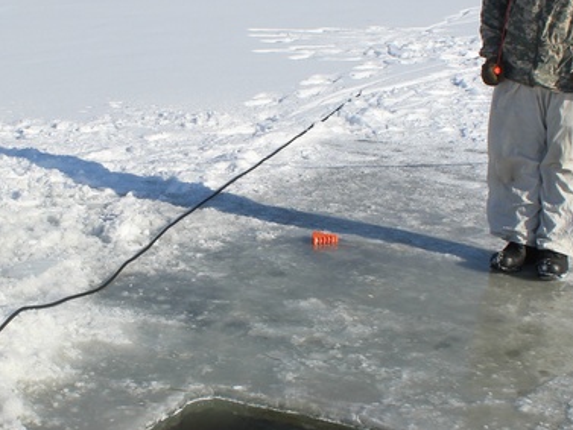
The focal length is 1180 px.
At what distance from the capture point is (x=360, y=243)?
5.86 metres

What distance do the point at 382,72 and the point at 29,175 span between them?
445cm

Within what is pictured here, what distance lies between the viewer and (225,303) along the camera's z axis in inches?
197

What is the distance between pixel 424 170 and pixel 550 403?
317 cm

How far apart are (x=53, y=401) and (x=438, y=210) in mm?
3027

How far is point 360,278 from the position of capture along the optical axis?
17.6 feet

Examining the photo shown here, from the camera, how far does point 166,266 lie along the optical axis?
5.38 metres

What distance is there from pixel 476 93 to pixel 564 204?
4.13m

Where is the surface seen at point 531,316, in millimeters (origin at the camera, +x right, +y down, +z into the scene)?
(1023, 428, 5029)

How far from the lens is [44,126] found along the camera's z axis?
7.70 metres

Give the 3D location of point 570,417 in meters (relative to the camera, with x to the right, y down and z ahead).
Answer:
(0.96, 0.69, 4.08)

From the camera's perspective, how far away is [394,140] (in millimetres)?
7971

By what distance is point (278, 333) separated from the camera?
15.4 ft

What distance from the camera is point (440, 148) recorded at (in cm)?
778

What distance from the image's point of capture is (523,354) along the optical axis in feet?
15.2

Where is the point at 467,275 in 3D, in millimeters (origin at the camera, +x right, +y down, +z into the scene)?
(829, 281, 5504)

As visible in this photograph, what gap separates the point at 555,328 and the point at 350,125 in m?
3.59
